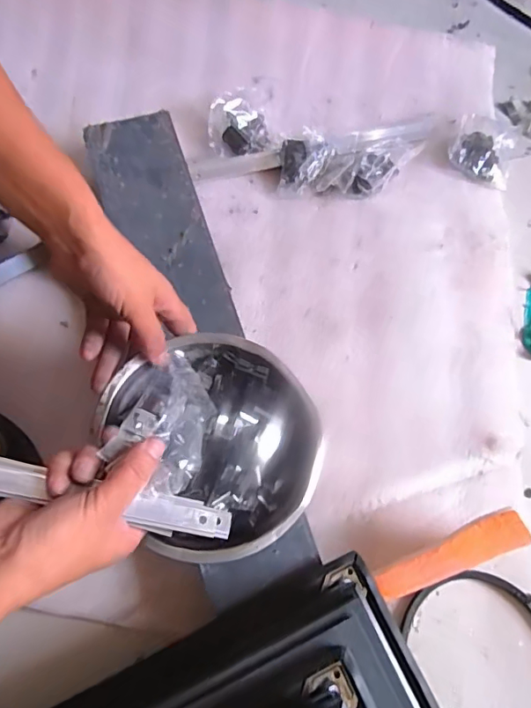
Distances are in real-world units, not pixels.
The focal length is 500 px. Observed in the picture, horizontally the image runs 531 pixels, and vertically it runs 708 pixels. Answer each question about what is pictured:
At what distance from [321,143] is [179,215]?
215 millimetres

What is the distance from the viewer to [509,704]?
0.444 metres

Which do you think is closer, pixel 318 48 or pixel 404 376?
pixel 404 376

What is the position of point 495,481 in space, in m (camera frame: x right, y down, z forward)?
(0.233, 0.130, 0.505)

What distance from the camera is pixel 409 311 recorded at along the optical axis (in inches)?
21.81

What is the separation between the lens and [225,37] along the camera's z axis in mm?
700

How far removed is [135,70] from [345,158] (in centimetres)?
32.0

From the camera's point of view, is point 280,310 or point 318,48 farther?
point 318,48

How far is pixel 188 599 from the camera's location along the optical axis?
466 mm

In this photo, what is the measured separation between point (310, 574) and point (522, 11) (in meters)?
0.870

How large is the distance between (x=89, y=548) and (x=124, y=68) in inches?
25.79

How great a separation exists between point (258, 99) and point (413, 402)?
44.0 cm

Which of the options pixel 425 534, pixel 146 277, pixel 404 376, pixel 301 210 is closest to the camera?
pixel 146 277

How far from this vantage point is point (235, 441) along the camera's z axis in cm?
41.6

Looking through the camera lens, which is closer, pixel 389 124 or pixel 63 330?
pixel 63 330

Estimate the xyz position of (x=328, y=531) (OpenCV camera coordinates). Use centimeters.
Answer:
(6.3, 17.6, 49.0)

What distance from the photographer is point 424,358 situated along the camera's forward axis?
1.790ft

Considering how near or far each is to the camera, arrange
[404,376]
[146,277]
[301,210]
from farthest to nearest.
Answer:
[301,210] → [404,376] → [146,277]

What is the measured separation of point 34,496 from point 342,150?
20.91 inches

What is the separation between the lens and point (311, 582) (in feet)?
1.357

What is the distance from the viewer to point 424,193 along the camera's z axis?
0.625 meters

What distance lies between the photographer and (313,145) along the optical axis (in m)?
0.635

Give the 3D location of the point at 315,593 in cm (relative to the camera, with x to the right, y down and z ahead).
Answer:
(4.2, 19.9, 40.7)
